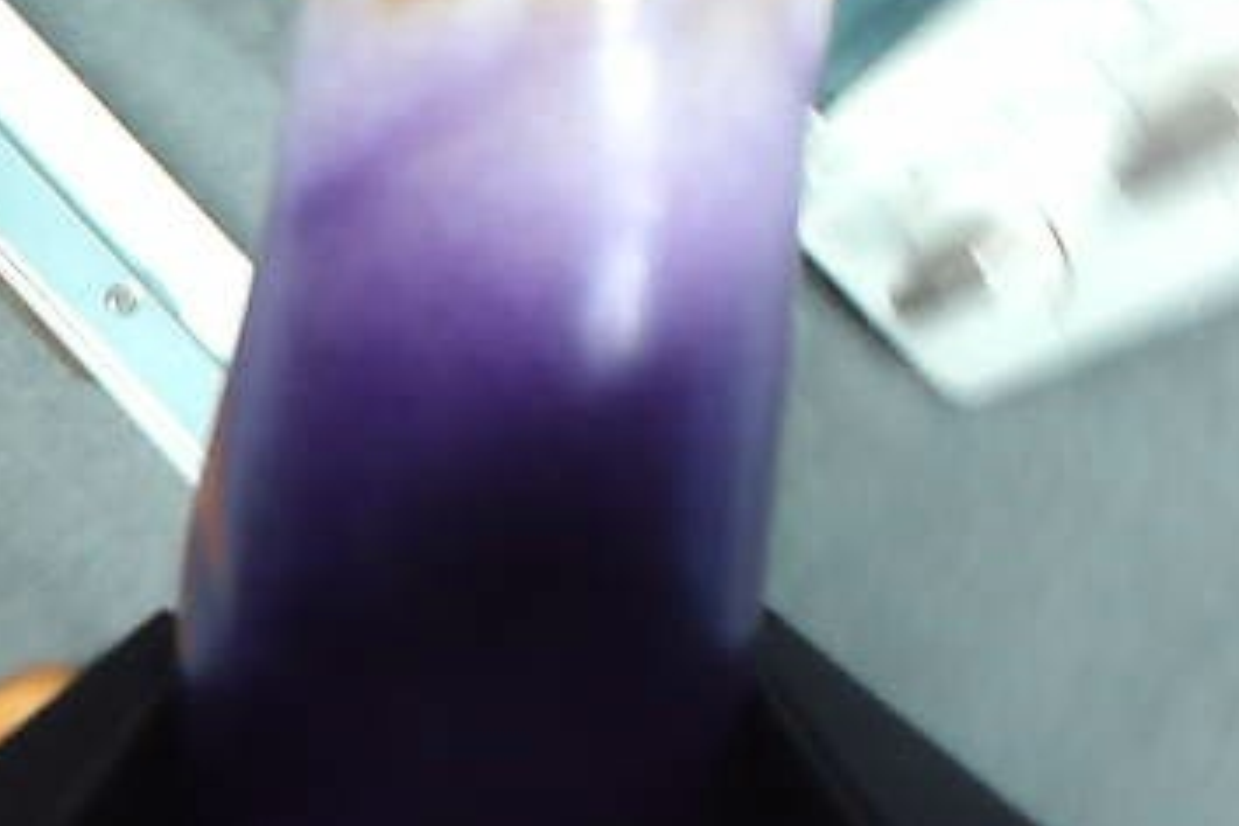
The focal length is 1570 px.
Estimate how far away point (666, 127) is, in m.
0.088
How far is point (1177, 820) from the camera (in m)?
0.408
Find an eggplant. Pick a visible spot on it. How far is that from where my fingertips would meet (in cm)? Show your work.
Where the fingertips would meet: at (460, 657), depth ≈ 12.3 cm
Eggplant: at (470, 600), depth ≈ 8.7 cm
Ahead = object depth − fingertip depth = 8.7 − 12.3 = -3.6 cm
Right of the fingertips ≈ 0.0 cm
Down from the fingertips ≈ -1.2 cm
Distance = √(ahead² + right² + down²) = √((-3.6)² + 0.0² + (-1.2)²) = 3.8 cm
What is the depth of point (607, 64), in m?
0.087
